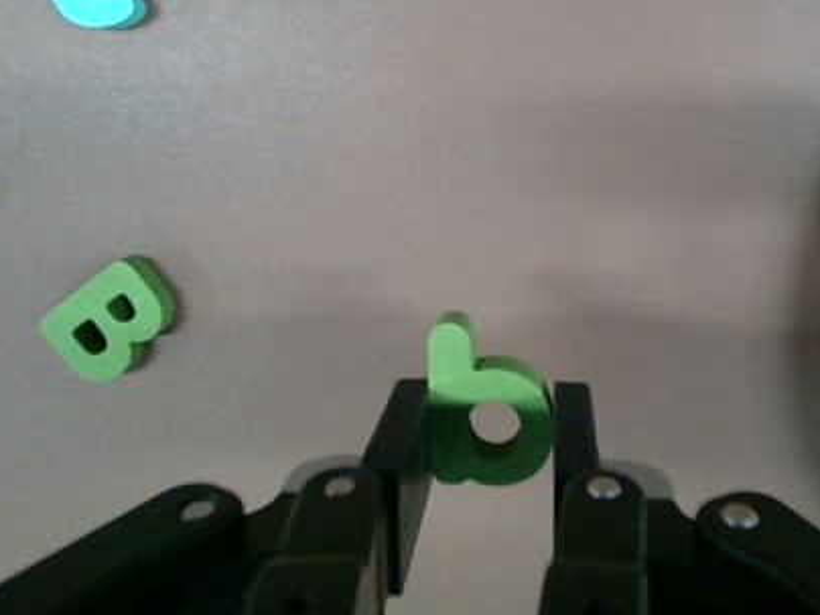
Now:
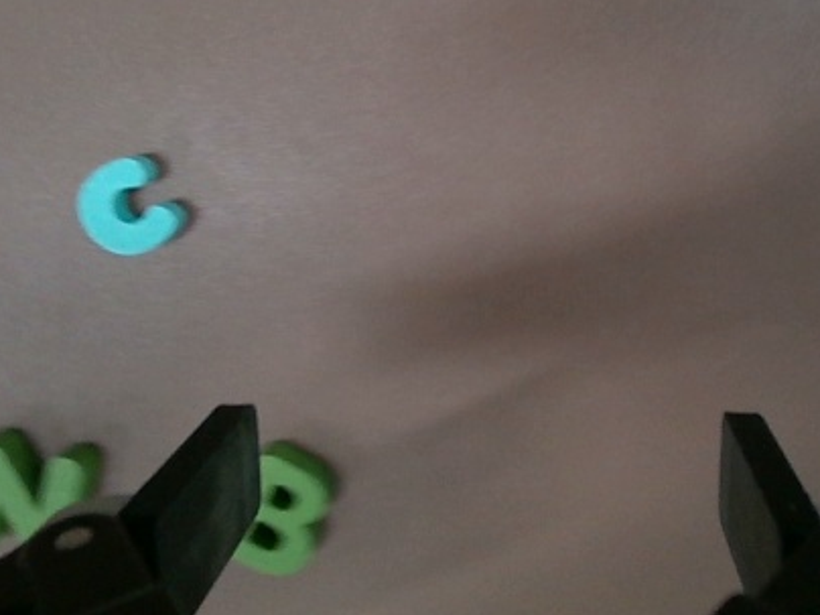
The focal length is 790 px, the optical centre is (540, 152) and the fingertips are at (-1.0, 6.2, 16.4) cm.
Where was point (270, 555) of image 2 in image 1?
[85, 356]
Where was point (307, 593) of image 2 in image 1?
[106, 409]
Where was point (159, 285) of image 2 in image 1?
[93, 64]
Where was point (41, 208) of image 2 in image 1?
out of view
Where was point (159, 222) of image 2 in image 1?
[119, 6]
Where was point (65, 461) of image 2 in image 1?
out of view
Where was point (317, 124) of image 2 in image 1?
out of view
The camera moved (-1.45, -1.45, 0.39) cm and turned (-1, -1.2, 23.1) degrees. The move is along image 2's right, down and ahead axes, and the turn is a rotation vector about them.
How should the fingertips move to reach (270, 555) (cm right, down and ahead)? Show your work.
Same point in image 1: (85, 356)
Lens distortion: small
With the camera's turn undone = (85, 356) rotated by (1, 1.2, -23.1) degrees = (220, 496)
Disparity in y = 496 - 555 = -59 px
Pixels from centre = 496 - 152 = 344 px
Depth = (focal length × move down - pixels from centre × move ahead) / disparity = (790 × (-1.45) - 344 × 0.39) / (-59) = (-1145.5 - 134.16) / (-59) = -1279.66 / (-59) = 21.7 cm
Right of the camera ≈ -7.5 cm
Down from the camera ≈ 11.2 cm
From the fingertips = (right, down, depth) - fingertips = (-7.5, 11.2, 21.7) - (-1.0, 6.2, 16.4) = (-6.5, 5.0, 5.3) cm
Is that point where the fingertips would close? no
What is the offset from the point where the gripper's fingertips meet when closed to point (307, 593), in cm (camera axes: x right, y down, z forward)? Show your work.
Same point in image 1: (106, 409)
Lens distortion: small
With the camera's turn undone = (106, 409) rotated by (1, 1.2, -23.1) degrees = (260, 535)
Disparity in y = 535 - 593 = -58 px
Pixels from centre = 535 - 152 = 383 px
Depth = (focal length × move down - pixels from centre × move ahead) / disparity = (790 × (-1.45) - 383 × 0.39) / (-58) = (-1145.5 - 149.37) / (-58) = -1294.87 / (-58) = 22.3 cm
Right of the camera ≈ -6.7 cm
Down from the camera ≈ 12.6 cm
From the fingertips = (right, down, depth) - fingertips = (-6.7, 12.6, 22.3) - (-1.0, 6.2, 16.4) = (-5.7, 6.4, 5.9) cm
Is that point where the fingertips would close? no
